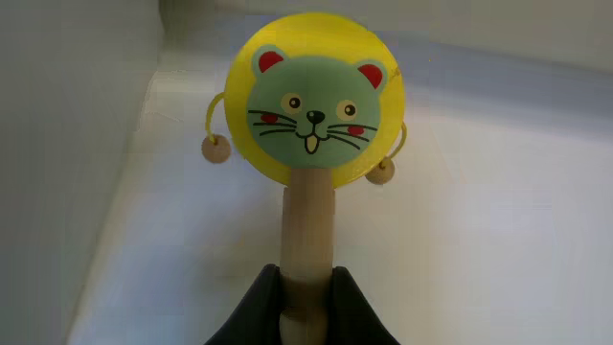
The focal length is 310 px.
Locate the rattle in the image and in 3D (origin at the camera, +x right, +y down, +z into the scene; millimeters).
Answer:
(315, 106), at (3, -18, 84)

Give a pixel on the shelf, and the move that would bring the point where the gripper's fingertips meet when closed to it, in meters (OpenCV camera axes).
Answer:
(498, 241), offset (0.107, 0.006, 0.073)

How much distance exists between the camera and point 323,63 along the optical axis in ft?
0.275

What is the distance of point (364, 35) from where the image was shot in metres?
0.086

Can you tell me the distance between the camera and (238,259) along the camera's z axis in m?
0.146

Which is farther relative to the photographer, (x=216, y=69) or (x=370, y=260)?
(x=216, y=69)

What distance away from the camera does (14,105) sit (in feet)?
0.290

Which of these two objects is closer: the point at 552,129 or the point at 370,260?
the point at 370,260

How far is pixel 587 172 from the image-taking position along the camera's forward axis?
20.2 cm

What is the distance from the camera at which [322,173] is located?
0.282ft

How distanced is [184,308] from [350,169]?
100 millimetres

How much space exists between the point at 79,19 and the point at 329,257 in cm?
12.3

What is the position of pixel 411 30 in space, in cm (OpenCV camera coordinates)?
(7.1, -9.7, 20.9)

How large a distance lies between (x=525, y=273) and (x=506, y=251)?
1.4cm

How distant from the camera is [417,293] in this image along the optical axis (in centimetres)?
15.4

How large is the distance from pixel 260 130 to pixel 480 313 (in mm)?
146

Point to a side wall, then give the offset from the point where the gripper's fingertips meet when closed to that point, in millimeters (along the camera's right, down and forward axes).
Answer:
[67, 144], offset (-87, -42, 14)

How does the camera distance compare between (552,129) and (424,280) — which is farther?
(552,129)

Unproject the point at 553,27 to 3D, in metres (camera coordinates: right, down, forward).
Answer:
(0.162, -0.097, 0.203)

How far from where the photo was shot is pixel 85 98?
0.122m
